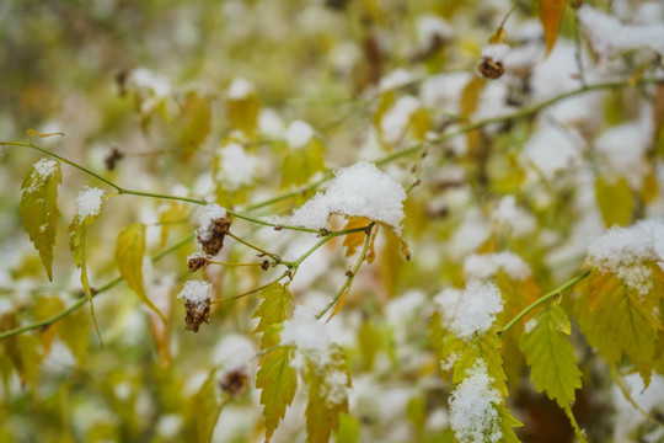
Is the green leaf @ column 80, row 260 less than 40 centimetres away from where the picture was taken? Yes.
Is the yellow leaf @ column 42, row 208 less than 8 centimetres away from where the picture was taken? No.
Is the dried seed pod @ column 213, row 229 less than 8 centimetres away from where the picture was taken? No.
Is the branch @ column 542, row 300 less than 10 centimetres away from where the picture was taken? No.
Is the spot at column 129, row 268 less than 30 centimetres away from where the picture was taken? Yes.
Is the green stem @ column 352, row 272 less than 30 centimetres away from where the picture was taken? Yes.
